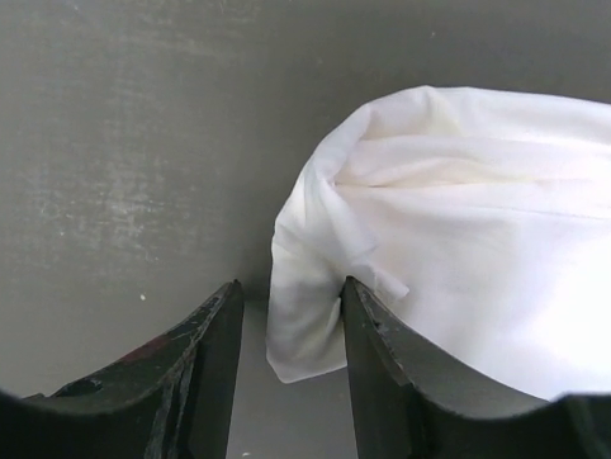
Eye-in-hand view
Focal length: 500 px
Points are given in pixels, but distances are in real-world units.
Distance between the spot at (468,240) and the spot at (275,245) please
About 6.0 cm.

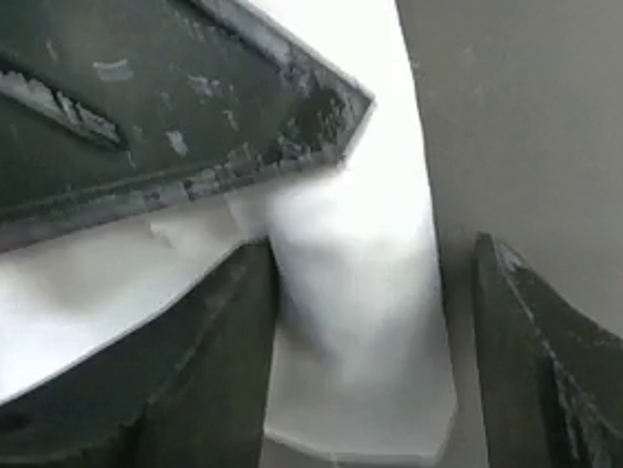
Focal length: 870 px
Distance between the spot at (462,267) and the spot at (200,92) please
About 6.3 cm.

